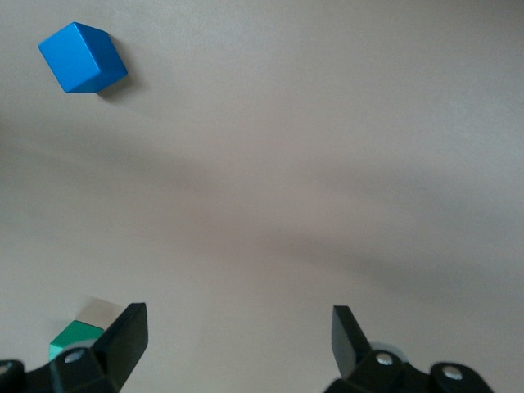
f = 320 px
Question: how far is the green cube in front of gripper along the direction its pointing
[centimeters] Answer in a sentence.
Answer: In the pointing direction, the distance still to close between the jaws and the green cube is 27.4 centimeters.

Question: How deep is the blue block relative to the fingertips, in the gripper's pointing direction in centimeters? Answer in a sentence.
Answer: The approach-axis offset between the TCP and the blue block is 16.7 centimeters.

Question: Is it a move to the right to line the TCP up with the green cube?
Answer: no

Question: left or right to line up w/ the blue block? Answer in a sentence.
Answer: Relative to my fingers, the blue block is on my left.

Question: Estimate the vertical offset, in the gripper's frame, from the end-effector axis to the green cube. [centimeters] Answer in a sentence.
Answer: Aligning the fingers with the green cube, as seen in the wrist camera, takes a vertical move of 17.6 centimeters down.

